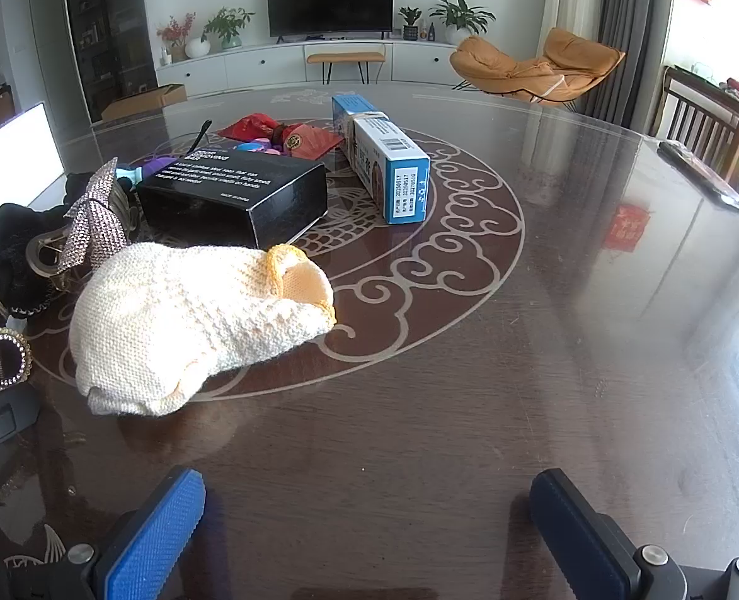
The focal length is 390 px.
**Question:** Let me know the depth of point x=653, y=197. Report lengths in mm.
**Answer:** Point x=653, y=197 sits about 292 mm away.

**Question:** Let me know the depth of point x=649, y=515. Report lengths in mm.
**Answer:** Point x=649, y=515 sits about 94 mm away.

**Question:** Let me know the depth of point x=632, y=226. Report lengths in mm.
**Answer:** Point x=632, y=226 sits about 239 mm away.

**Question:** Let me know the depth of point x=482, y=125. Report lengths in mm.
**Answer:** Point x=482, y=125 sits about 374 mm away.

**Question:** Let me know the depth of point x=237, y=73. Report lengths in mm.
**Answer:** Point x=237, y=73 sits about 2436 mm away.

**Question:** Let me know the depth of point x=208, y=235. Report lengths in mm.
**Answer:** Point x=208, y=235 sits about 189 mm away.

